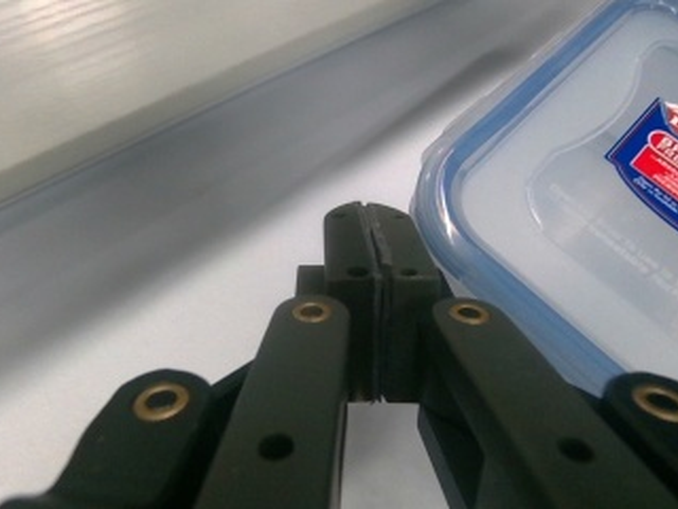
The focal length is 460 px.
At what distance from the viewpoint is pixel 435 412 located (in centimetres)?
8.0

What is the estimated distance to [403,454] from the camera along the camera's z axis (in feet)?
0.367

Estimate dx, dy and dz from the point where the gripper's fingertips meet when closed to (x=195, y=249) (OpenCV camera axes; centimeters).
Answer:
(-4.9, -0.8, 1.5)

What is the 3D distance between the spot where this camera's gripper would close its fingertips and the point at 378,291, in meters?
0.027

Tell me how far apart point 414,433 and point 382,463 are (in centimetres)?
1.1

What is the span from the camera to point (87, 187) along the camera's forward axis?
0.130 meters

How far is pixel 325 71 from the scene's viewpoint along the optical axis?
16.9 cm

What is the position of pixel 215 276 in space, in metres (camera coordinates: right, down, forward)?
(-0.034, 0.006, 0.125)

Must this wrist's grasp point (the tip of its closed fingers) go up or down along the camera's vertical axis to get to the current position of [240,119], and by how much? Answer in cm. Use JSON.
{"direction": "up", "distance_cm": 5.1}

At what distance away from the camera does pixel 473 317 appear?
0.079m

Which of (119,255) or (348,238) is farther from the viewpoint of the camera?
(119,255)

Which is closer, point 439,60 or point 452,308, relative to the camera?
point 452,308

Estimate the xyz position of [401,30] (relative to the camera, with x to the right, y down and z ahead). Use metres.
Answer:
(0.026, -0.092, 0.188)

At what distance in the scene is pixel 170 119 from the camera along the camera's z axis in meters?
0.140

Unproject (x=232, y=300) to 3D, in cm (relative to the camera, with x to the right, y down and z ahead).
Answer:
(-2.9, 1.2, 12.3)

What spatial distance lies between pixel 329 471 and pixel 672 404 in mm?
48

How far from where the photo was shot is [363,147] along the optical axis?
0.512 ft

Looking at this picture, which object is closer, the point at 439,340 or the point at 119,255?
the point at 439,340

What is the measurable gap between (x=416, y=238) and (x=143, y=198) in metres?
0.081

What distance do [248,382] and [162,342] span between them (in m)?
0.061

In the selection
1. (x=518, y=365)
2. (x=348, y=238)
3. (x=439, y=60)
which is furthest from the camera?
(x=439, y=60)

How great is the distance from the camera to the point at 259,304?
0.405 ft

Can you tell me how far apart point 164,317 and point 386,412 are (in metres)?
0.062

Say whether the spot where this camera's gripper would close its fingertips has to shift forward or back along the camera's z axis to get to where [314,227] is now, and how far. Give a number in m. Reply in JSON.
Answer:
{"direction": "forward", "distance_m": 0.025}

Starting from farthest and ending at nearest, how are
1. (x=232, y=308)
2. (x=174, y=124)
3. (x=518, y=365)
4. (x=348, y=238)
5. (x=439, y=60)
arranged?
(x=439, y=60) → (x=174, y=124) → (x=232, y=308) → (x=348, y=238) → (x=518, y=365)

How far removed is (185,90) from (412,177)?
76 millimetres

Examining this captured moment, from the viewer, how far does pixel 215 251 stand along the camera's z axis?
0.128 m
